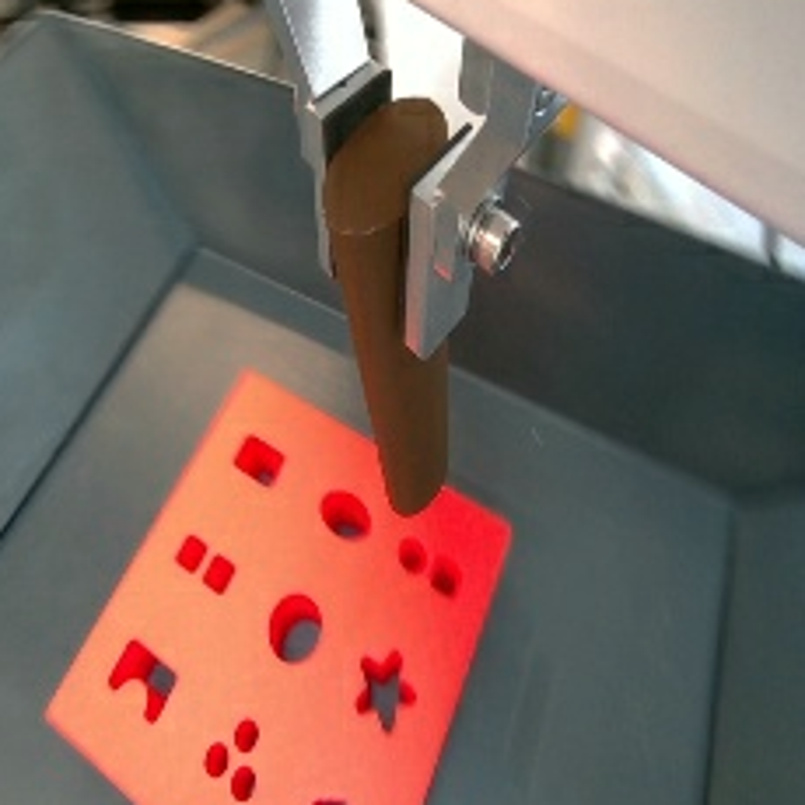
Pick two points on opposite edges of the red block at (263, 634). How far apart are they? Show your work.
Physical size ≈ 22.9 cm
Edge pixels: (133, 559), (442, 738)
Size in the image = √((442 − 133)² + (738 − 559)²) = 357 px
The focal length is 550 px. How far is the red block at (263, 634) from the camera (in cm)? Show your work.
Depth = focal length × physical size ÷ size in the image = 550 × 22.9 ÷ 357 = 35.3 cm
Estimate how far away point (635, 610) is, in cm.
40.4
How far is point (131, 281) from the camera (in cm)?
53.1
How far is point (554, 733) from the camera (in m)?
0.373
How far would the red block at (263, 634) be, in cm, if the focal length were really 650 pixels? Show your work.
Depth = focal length × physical size ÷ size in the image = 650 × 22.9 ÷ 357 = 41.7 cm
